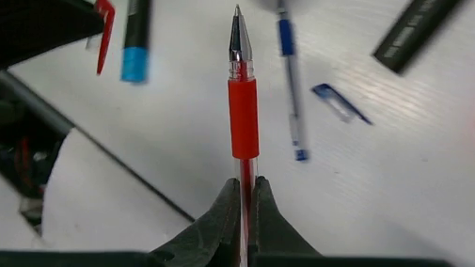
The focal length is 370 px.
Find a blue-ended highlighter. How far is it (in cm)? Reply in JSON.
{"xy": [134, 70], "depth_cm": 36.5}
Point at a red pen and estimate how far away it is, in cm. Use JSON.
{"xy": [241, 82], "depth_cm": 12.6}
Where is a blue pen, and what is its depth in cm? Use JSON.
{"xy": [285, 29], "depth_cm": 29.1}
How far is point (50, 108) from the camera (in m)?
0.45
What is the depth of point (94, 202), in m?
0.39
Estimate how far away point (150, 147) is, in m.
0.36
